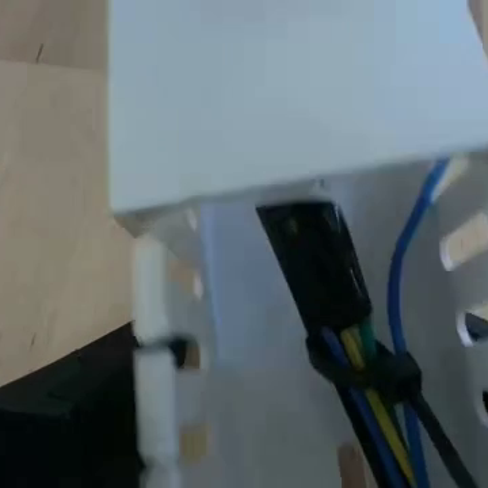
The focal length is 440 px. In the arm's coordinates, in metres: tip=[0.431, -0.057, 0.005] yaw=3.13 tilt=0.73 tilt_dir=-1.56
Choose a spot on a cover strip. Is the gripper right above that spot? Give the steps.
Cover strip: at (293, 94)
Going straight down, the gripper lands at: (310, 325)
Error right in the image ≈ -0.005 m
Error up in the image ≈ 0.023 m
Image right, in the arm's axes = (cos(yaw), sin(yaw)) = (cos(3.13), sin(3.13)) = (-1.000, 0.012)
Image up, in the arm's axes = (-sin(yaw), cos(yaw)) = (-0.012, -1.000)
Move = error right × image right + error up × image up = -0.005 × (-1.000, 0.012) + 0.023 × (-0.012, -1.000) = (0.005, -0.023) m
New position = tip + move = (0.431, -0.057) + (0.005, -0.023) = (0.436, -0.080) m
Distance to move = √(0.005² + (-0.023)²) = 0.024 m
Lined up (within 0.02 m)? 0.024 ≥ 0.02, so no
